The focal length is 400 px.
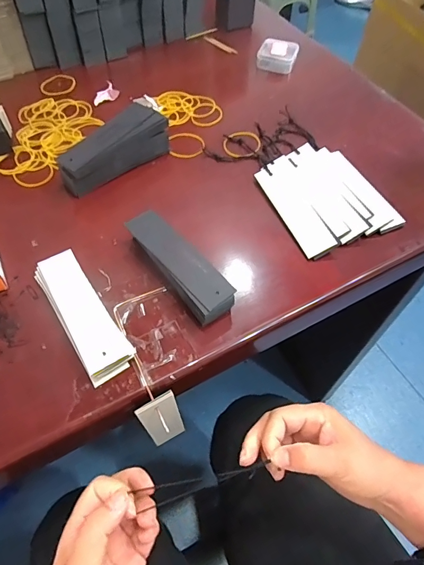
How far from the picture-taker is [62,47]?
56.9 centimetres

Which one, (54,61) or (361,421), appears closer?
(54,61)

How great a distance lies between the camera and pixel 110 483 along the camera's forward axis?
295 millimetres

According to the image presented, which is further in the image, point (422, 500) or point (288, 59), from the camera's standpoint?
point (288, 59)

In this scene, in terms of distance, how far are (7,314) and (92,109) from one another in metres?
0.311

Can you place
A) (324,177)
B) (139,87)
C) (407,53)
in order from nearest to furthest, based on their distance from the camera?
(324,177), (139,87), (407,53)

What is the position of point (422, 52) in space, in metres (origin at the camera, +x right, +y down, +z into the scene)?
(0.714, -0.780, 1.358)

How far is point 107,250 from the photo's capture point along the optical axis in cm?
40.4

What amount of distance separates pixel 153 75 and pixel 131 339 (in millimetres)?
489

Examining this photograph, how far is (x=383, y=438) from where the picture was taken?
1011 millimetres

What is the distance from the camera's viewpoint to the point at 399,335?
116.9 cm

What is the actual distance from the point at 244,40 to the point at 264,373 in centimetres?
77.0

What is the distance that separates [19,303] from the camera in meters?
0.368

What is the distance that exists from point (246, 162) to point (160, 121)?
0.359 ft

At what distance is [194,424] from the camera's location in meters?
1.020

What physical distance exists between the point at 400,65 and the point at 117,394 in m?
1.618

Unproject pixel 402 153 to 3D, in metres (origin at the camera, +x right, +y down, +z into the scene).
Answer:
(0.231, -0.157, 0.487)

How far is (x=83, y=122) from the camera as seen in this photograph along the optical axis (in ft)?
1.688

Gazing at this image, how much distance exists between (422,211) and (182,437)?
796 mm

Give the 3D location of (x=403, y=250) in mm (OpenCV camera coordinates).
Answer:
(197, -33, 411)

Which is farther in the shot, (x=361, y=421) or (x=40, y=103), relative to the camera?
(x=361, y=421)

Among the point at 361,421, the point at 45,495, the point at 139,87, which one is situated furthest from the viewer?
the point at 361,421

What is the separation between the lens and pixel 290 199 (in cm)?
43.3
